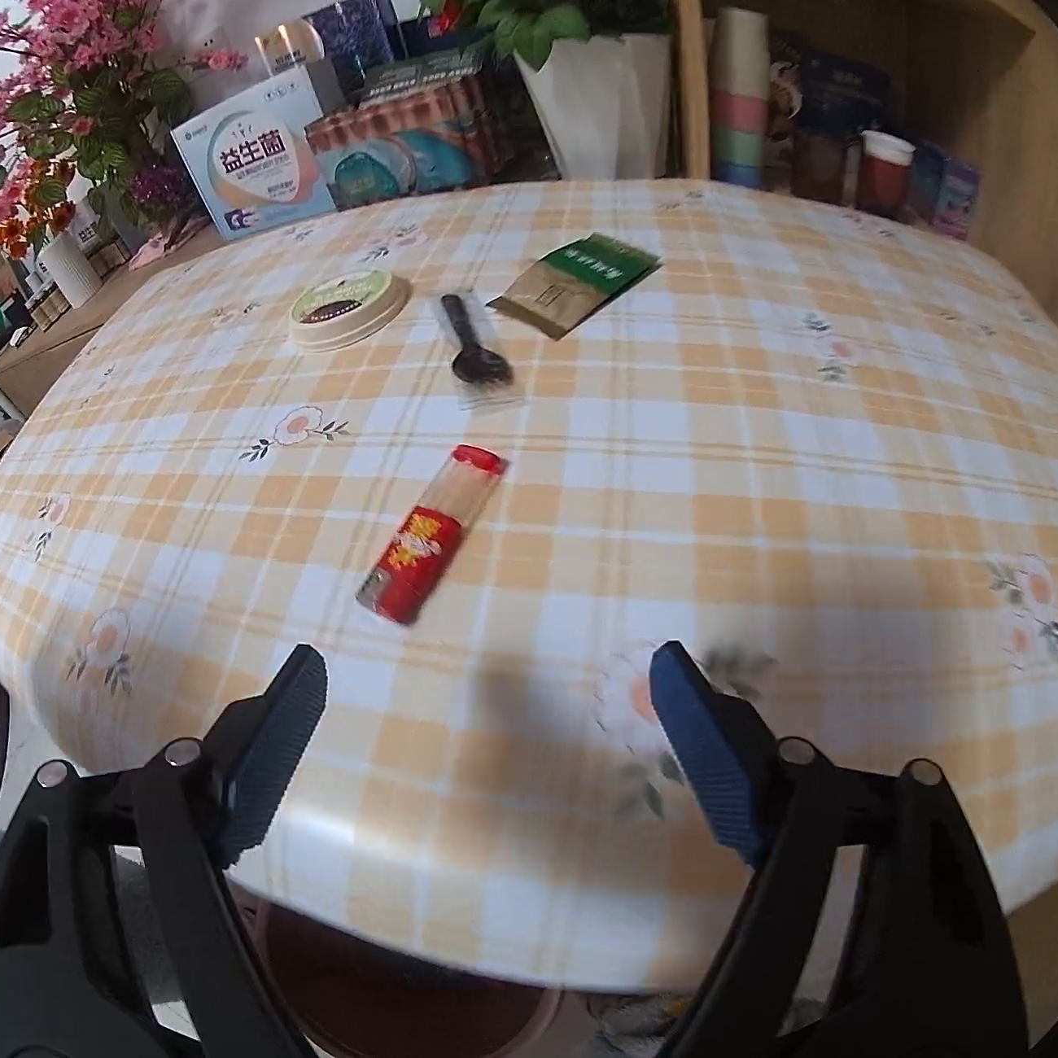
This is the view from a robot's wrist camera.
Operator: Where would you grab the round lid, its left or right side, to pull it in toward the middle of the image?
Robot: right
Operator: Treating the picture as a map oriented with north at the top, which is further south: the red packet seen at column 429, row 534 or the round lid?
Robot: the red packet
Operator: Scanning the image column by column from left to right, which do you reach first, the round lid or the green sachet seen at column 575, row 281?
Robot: the round lid
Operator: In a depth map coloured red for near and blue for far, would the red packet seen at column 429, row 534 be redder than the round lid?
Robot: yes
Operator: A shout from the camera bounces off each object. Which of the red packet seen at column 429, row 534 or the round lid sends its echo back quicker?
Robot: the red packet
